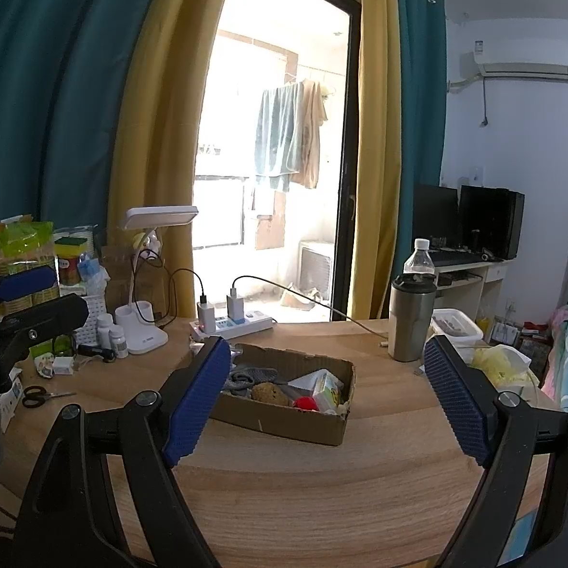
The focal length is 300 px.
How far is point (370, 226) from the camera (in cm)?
119.5
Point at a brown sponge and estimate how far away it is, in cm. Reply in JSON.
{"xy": [272, 393], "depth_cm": 37.9}
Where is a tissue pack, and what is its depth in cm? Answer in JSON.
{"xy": [329, 393], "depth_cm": 38.0}
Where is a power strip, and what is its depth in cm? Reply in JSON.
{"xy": [234, 325], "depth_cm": 62.4}
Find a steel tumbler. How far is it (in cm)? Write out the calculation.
Position in the image: (411, 319)
Edge pixels: (389, 315), (430, 319)
Size in pixels = sqrt((430 - 389)^2 + (319 - 315)^2) = 41 px
Physical size ≈ 7.9 cm
Depth = focal length * physical size / size in pixels = 300 * 7.9 / 41 = 57.8 cm
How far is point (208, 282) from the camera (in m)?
2.229
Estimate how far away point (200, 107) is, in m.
0.659
